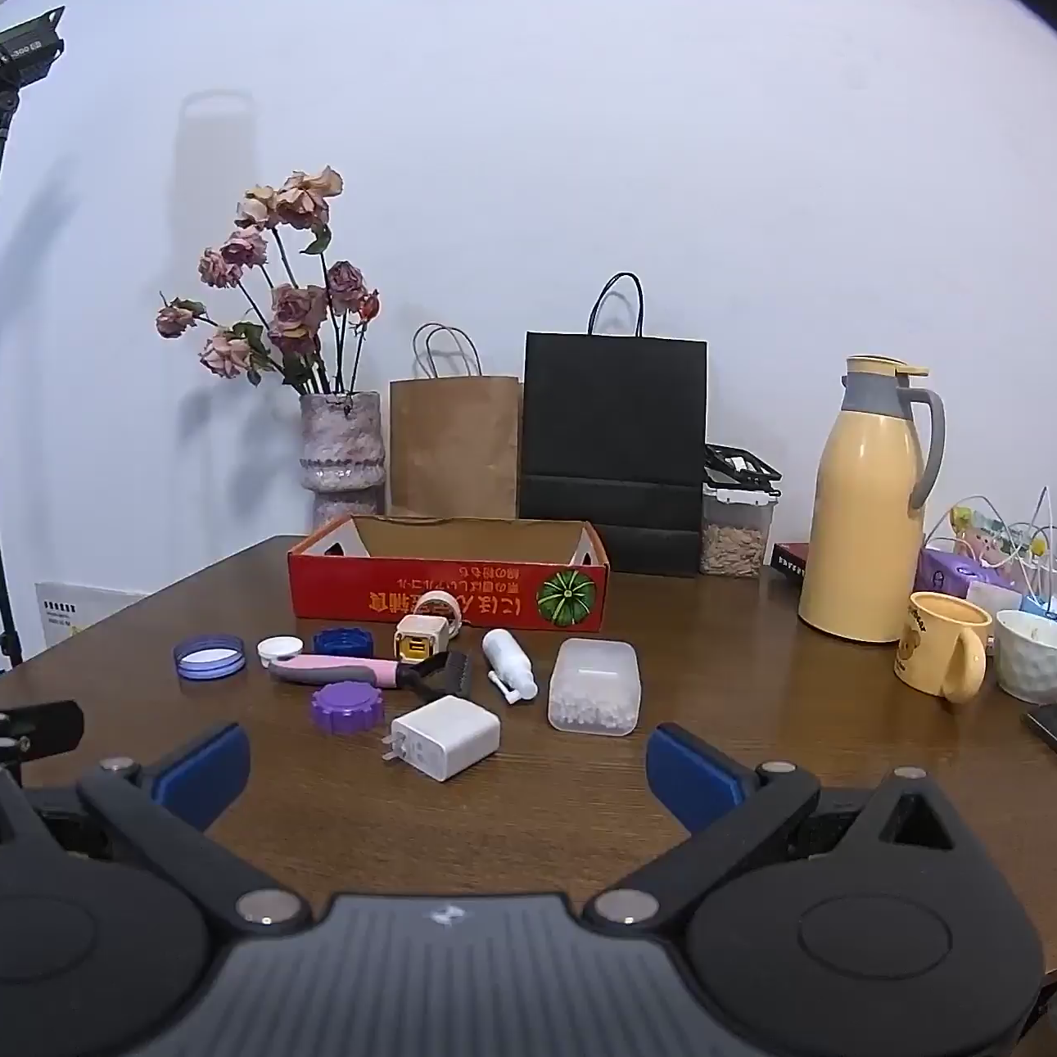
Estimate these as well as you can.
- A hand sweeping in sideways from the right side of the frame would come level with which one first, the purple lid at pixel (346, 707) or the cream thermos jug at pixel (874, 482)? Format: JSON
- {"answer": "the cream thermos jug"}
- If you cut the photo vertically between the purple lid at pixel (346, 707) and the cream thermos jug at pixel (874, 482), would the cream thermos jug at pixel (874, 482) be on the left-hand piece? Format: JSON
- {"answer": "no"}
